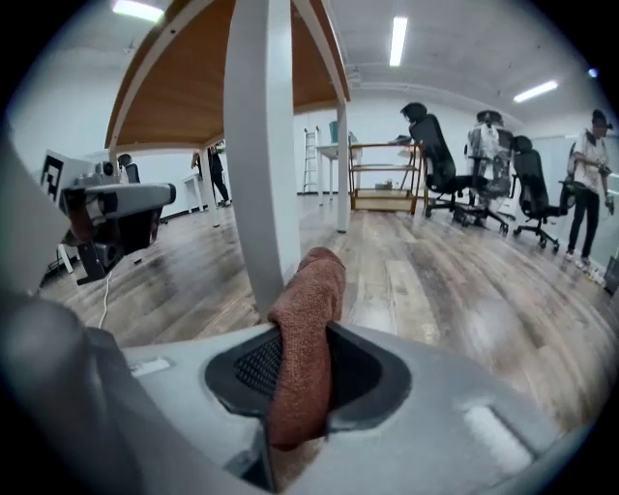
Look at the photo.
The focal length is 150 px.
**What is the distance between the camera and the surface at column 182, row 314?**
about 29.4cm

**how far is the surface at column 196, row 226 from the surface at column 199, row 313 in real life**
about 137.9cm

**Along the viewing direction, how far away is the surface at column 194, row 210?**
about 275.7cm

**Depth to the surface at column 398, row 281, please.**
about 39.3cm

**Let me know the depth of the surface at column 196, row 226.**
about 127.3cm

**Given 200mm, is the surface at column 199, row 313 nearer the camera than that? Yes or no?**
no

